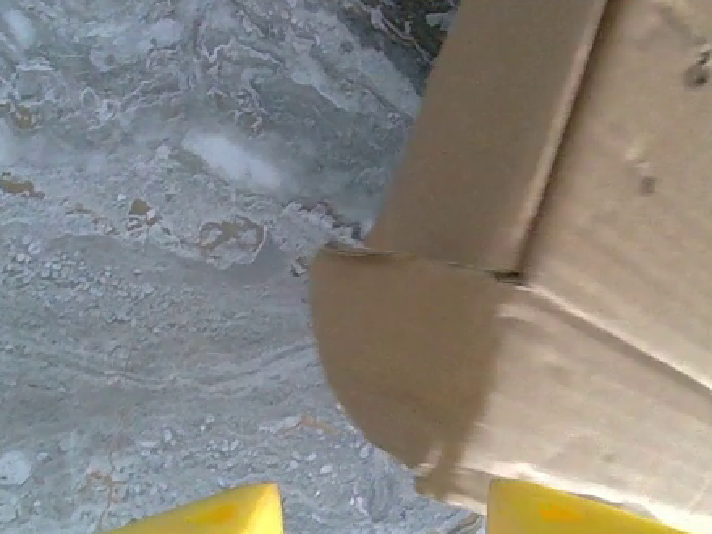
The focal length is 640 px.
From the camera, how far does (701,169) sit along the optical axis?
162mm

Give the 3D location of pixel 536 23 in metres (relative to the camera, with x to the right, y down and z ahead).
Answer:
(0.042, -0.057, 0.147)

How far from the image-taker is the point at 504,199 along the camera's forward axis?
0.137 meters

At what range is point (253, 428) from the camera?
8.47 inches

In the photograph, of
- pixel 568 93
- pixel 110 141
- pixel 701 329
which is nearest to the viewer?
pixel 568 93

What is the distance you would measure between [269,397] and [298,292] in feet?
0.122

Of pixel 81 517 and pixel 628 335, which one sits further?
pixel 81 517

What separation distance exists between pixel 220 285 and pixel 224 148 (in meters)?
0.045

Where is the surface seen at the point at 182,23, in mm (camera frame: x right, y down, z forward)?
(-55, -76, 201)

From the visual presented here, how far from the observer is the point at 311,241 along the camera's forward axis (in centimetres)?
22.1

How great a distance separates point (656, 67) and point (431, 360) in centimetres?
8.7

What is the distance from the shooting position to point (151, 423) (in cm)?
20.2

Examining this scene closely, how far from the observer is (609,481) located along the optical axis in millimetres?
155

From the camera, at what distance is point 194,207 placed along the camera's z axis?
0.672ft

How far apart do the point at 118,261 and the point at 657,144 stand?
155mm

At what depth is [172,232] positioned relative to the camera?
0.664ft

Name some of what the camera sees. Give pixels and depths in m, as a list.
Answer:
- paper box (688, 180): 0.160 m

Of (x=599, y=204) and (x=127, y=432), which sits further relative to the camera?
(x=127, y=432)
